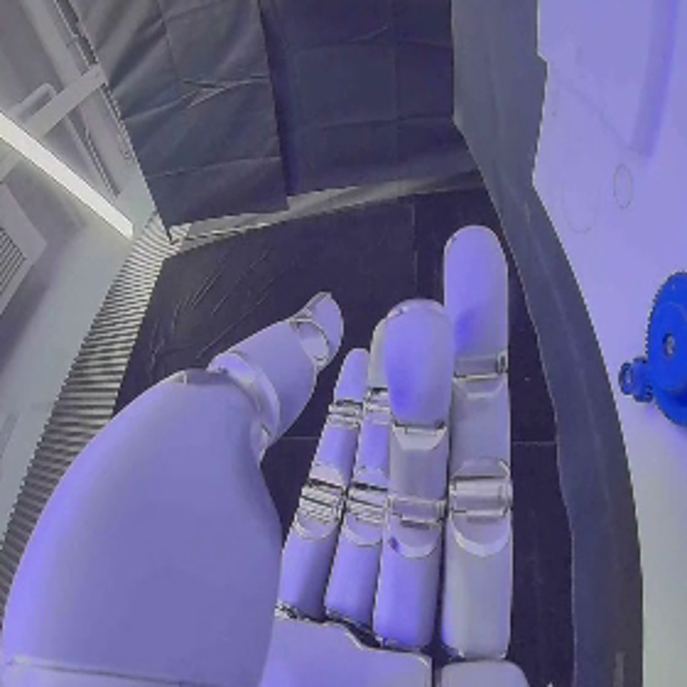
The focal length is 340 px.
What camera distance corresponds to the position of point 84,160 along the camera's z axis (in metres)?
2.019

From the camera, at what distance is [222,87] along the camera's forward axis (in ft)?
3.384

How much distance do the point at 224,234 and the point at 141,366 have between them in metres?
0.624

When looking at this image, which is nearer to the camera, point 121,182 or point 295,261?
point 295,261

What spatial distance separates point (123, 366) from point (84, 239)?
1.396 meters

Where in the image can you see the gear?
[683, 347]

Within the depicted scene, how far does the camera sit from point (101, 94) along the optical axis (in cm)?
210.2

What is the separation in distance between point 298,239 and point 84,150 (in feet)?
7.174

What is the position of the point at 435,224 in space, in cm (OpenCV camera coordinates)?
(32.3, -33.1, 115.1)

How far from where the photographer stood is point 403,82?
3.464ft

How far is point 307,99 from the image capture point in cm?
110.5

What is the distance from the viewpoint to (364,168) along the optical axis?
4.222 ft

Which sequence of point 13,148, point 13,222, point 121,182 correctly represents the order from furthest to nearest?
point 121,182, point 13,222, point 13,148

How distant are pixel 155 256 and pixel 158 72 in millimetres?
785

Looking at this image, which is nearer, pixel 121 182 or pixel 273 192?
pixel 273 192

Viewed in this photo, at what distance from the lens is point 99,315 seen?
1378mm

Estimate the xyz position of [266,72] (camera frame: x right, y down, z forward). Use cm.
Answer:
(-21.4, -74.7, 100.9)

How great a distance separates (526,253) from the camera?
0.393 metres
